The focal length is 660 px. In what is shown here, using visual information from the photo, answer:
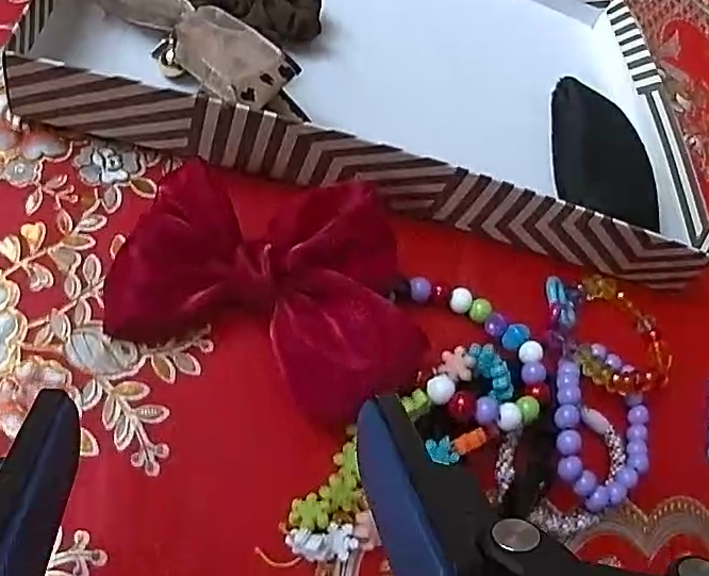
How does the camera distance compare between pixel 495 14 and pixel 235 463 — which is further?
pixel 495 14

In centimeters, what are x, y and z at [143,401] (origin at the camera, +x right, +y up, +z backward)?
(-6.7, -3.8, -20.3)

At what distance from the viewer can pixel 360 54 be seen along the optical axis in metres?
0.323

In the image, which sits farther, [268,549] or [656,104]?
[656,104]

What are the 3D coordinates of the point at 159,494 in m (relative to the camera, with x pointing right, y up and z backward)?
(-0.058, -0.065, -0.190)

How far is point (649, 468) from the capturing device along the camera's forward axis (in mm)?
257

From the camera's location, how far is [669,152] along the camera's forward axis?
334 millimetres

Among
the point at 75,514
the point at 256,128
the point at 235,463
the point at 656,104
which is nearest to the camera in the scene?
the point at 75,514

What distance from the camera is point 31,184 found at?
22.8 cm

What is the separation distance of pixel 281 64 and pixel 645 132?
0.760 ft

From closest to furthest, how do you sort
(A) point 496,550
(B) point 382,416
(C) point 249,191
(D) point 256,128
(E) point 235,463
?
(A) point 496,550 → (B) point 382,416 → (E) point 235,463 → (D) point 256,128 → (C) point 249,191

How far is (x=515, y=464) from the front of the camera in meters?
0.226

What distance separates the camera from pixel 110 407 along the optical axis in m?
0.198

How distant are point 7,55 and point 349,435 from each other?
7.32 inches

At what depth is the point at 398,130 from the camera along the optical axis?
30.3cm

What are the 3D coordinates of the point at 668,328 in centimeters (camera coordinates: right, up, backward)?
(15.7, -2.1, -30.1)

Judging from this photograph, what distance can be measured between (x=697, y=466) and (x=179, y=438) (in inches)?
9.03

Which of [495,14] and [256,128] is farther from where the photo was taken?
[495,14]

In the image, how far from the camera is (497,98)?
34.2cm

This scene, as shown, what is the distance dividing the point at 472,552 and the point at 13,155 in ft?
0.752

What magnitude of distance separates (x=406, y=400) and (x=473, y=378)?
2.8 cm

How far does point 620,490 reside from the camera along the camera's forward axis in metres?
0.227

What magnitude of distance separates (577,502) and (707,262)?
13.6 centimetres
